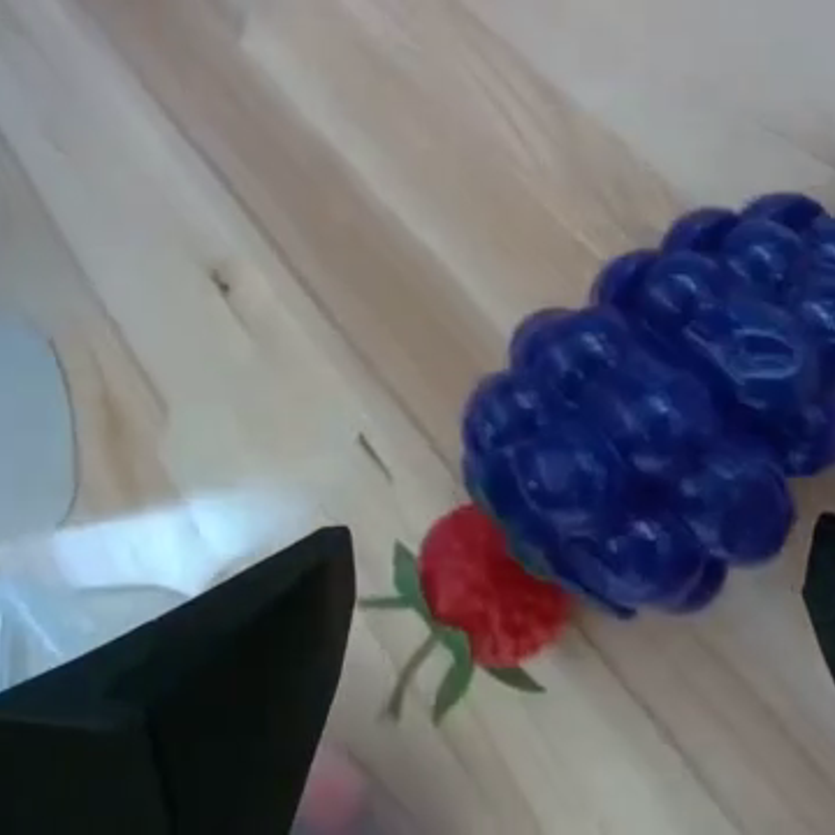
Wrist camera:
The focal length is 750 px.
> Need to align with the strawberry at [492, 611]: what's my horizontal and vertical correction?
Left by 1.2 cm, down by 1.9 cm.
> How far in front of the tool tip does the strawberry at [492, 611] sit along the gripper's axis, ignoring sideways offset?
1.5 cm.
